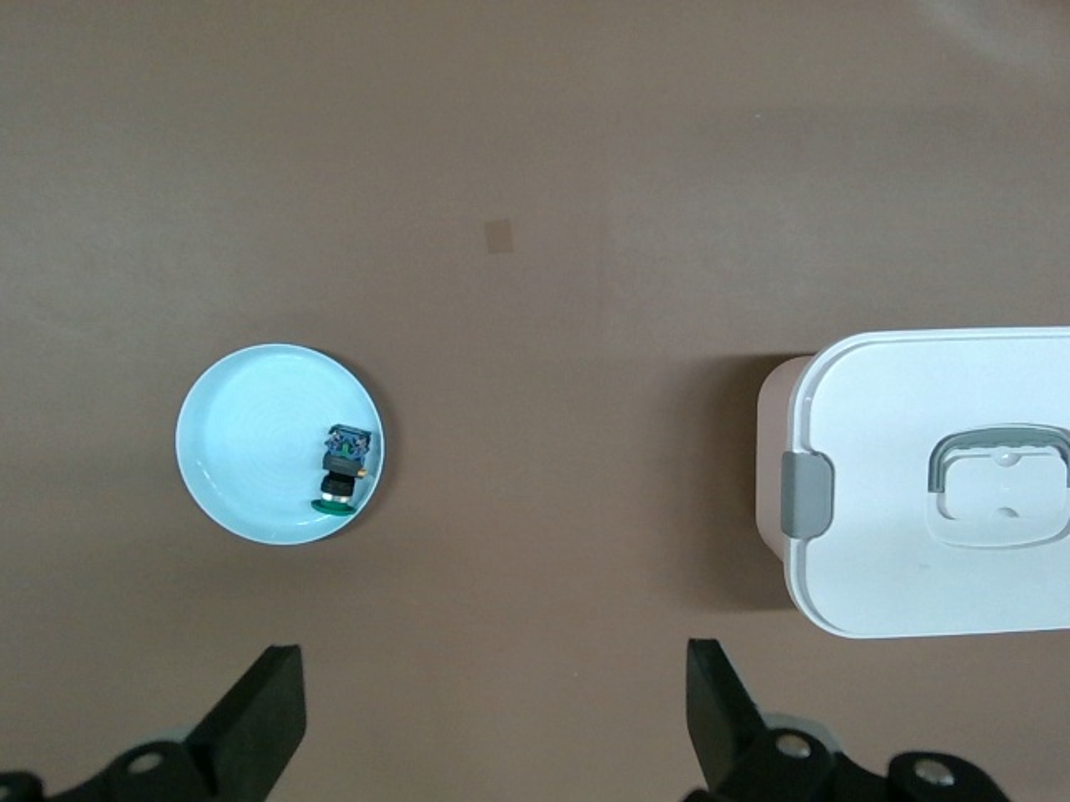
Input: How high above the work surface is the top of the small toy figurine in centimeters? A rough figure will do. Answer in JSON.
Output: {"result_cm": 3}
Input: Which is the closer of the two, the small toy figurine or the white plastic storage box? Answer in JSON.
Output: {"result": "white plastic storage box"}
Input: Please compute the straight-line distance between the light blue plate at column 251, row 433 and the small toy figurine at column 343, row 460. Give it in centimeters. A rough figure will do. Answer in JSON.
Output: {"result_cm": 10}
